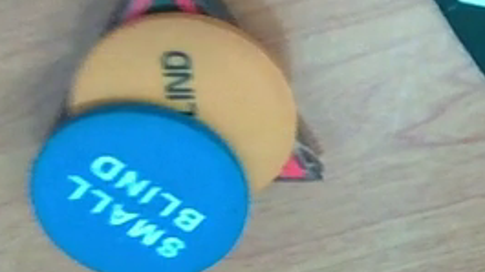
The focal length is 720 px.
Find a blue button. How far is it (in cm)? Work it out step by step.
Location: (140, 190)
Endpoints: (32, 192), (247, 192)
Apparent size = 247 - 32 = 215 px
Actual size ≈ 4.8 cm
Depth = focal length × actual size / apparent size = 720 × 4.8 / 215 = 16.1 cm
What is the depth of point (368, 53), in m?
0.17
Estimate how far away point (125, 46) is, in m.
0.15
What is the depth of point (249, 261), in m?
0.19
